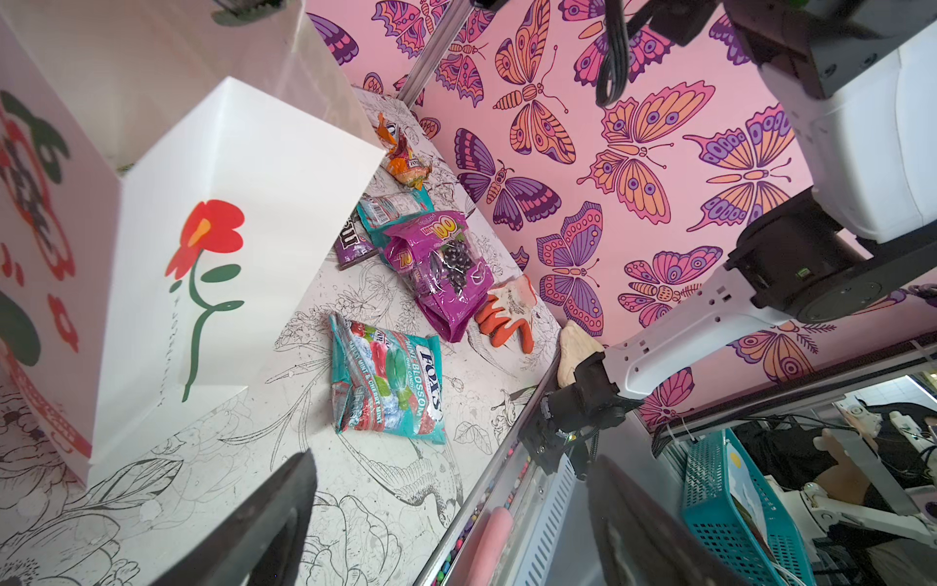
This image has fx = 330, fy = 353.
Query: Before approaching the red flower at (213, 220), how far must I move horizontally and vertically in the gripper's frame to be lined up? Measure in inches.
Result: Left: 3.8 in, up: 2.0 in
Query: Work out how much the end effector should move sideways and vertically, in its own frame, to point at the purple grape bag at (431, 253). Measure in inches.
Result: Left: 1.2 in, down: 3.3 in
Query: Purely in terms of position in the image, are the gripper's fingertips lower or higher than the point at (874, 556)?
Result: Higher
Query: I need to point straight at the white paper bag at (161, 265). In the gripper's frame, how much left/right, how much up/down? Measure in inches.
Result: Left: 4.0 in, up: 1.7 in
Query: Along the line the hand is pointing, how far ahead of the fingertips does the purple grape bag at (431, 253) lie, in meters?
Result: Around 0.377 m
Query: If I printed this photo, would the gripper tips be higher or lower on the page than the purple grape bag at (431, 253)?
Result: Lower
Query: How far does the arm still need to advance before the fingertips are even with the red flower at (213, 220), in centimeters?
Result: Around 6.8 cm
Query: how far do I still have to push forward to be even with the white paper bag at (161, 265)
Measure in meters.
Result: Around 0.043 m
